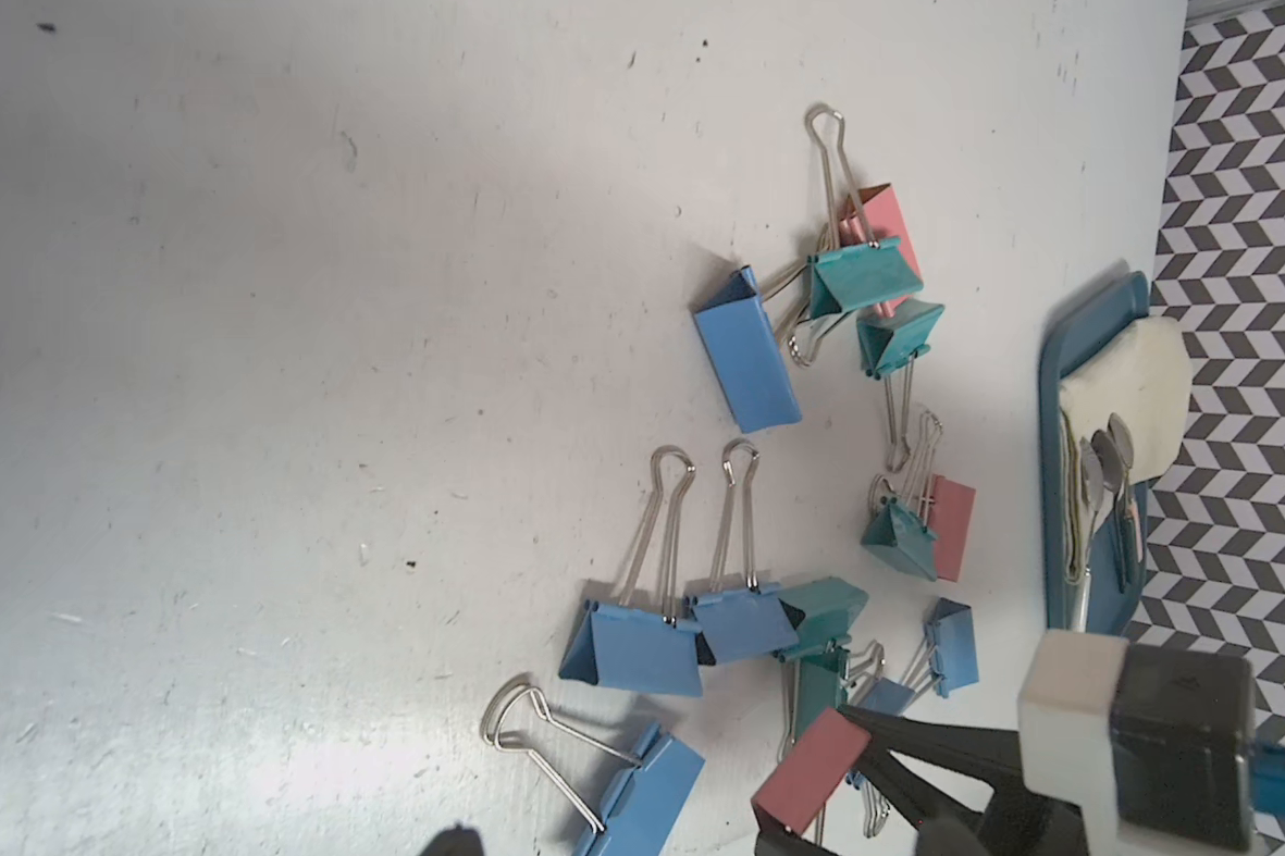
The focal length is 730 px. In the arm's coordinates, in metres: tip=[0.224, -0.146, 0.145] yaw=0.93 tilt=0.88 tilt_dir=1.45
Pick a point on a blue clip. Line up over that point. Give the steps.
Blue clip: pixel (620, 846)
Going straight down, the gripper lands at: (297, 615)
Gap right in the picture: about 0.098 m
Gap up in the picture: about -0.096 m
Picture right, in the arm's axes = (cos(yaw), sin(yaw)) = (cos(0.93), sin(0.93)) = (0.598, 0.802)
Picture up, in the arm's axes = (-sin(yaw), cos(yaw)) = (-0.802, 0.598)
Move = gap right * picture right + gap up * picture up = 0.098 * (0.598, 0.802) + (-0.096) * (-0.802, 0.598) = (0.136, 0.021) m
Goal = tip + move = (0.224, -0.146) + (0.136, 0.021) = (0.360, -0.125) m
Distance to move = sqrt(0.136^2 + 0.021^2) = 0.138 m
Lined up before moving (within 0.02 m)? 0.138 >= 0.02, so no
